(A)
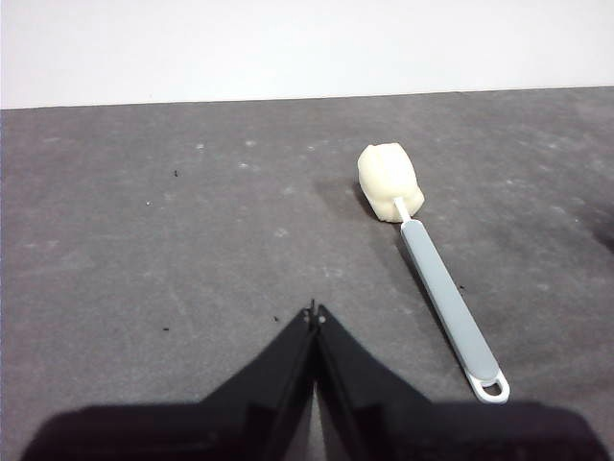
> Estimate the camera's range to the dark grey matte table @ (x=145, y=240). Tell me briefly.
About 37.5 centimeters from the camera.
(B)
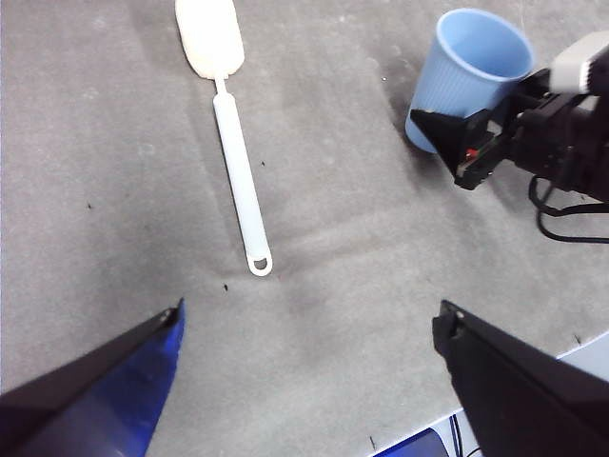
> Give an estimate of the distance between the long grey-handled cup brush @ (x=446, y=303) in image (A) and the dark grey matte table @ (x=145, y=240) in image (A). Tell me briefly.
Roughly 25.1 centimeters in a straight line.
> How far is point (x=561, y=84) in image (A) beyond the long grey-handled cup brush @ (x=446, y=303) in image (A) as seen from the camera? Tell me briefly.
By about 58.4 centimeters.
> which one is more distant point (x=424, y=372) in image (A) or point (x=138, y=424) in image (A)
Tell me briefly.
Point (x=424, y=372) in image (A) is farther.
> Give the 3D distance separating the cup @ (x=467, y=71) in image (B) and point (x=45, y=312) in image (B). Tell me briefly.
Close to 35.9 centimeters.
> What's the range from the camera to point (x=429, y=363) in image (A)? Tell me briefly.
Looks like 27.1 centimeters.
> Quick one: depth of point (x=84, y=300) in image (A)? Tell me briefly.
Somewhere near 30.8 centimeters.
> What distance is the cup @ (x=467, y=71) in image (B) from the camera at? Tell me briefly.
It's 34.1 centimeters away.
